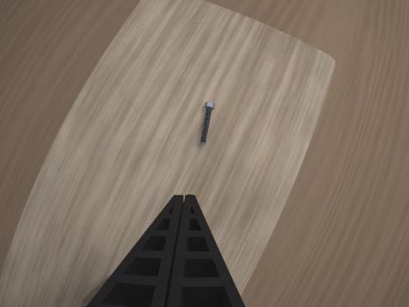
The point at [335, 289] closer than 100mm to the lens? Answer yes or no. no
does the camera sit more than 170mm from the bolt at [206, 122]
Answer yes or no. yes
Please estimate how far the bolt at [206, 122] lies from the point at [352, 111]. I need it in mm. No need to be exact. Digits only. 142
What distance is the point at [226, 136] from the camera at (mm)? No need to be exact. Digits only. 231
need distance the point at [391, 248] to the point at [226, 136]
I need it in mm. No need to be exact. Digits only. 197
